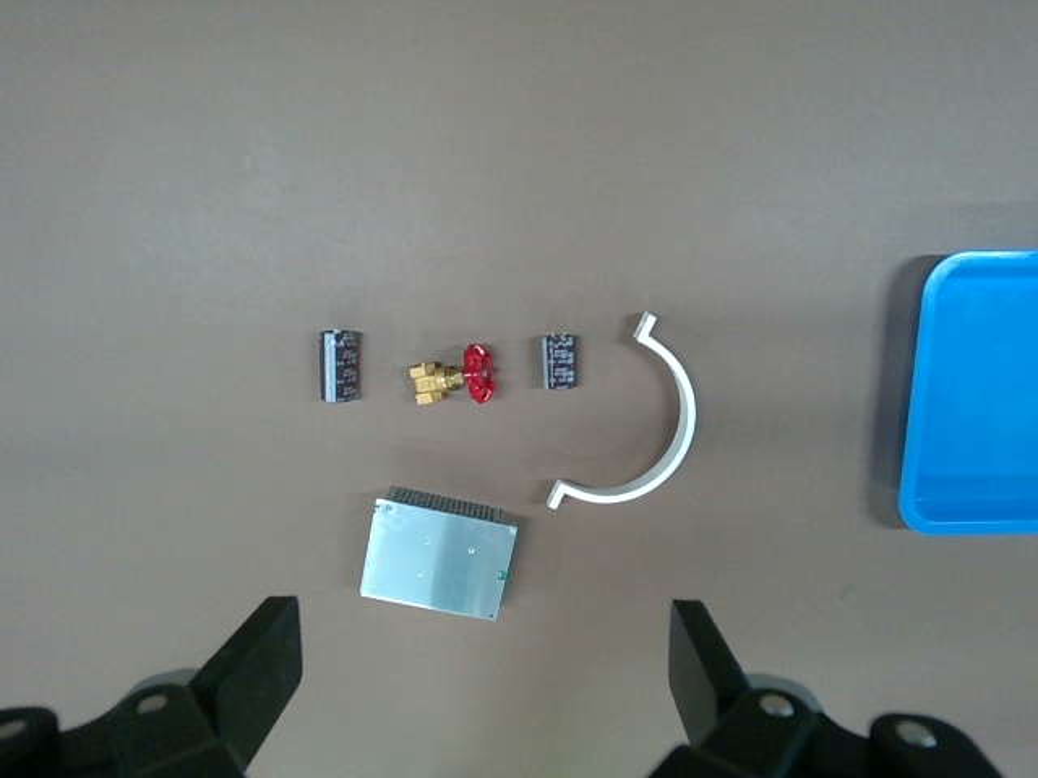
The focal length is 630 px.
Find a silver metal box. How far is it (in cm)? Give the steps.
Pixel: (438, 550)
Edges: (369, 539), (508, 567)
Apparent span = √((508 - 369)² + (567 - 539)²) = 142 px
True span ≈ 12.8 cm
Depth = focal length · true span / apparent span = 630 · 12.8 / 142 = 56.8 cm
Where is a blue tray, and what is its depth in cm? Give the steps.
Pixel: (970, 444)
Edges: (968, 253), (968, 532)
Apparent span = 532 - 253 = 279 px
True span ≈ 25.8 cm
Depth = focal length · true span / apparent span = 630 · 25.8 / 279 = 58.3 cm
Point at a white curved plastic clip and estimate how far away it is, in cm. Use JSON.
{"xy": [660, 470], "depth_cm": 57.9}
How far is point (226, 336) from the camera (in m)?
0.568
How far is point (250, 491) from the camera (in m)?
0.597
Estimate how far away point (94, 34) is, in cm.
51.7
